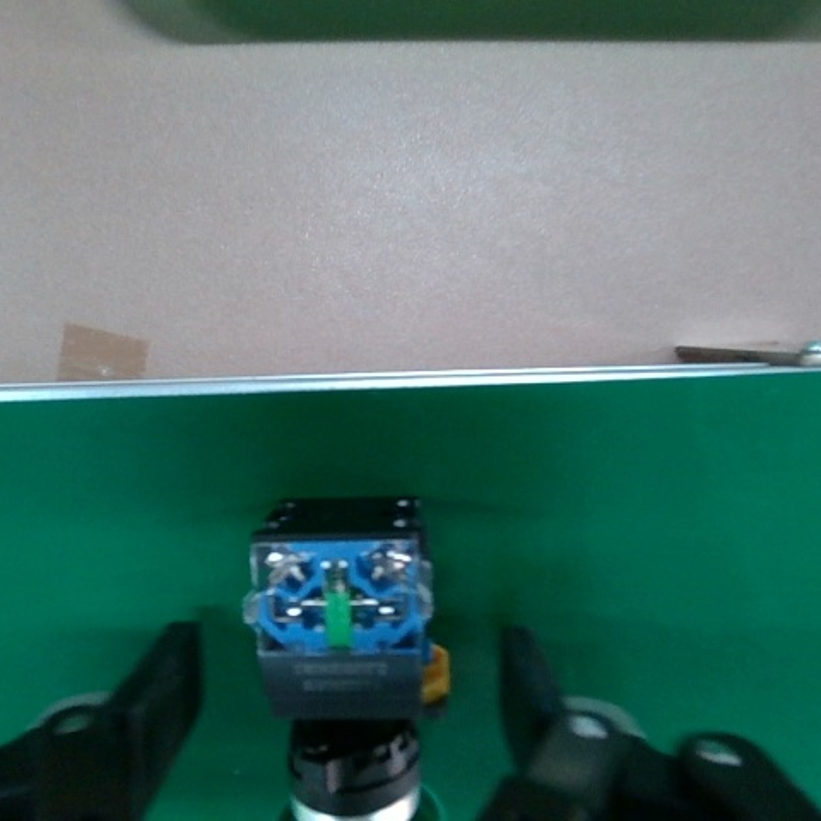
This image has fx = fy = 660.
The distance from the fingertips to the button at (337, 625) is 4.1 cm.
